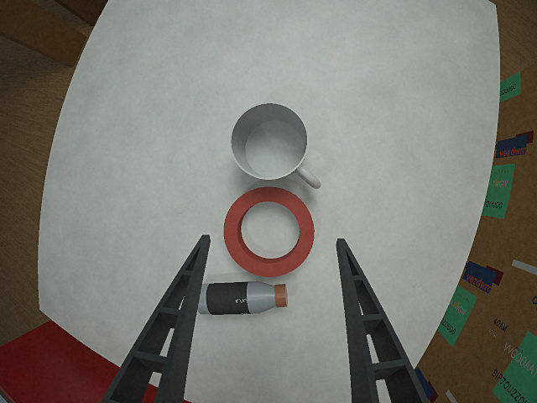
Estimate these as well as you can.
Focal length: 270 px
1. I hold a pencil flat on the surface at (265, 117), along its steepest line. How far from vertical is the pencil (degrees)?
3 deg
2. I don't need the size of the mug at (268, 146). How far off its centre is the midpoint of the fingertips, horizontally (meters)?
0.08 meters
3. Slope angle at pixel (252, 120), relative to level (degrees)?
88 deg
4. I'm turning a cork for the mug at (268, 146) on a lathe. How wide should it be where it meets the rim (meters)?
0.08 meters
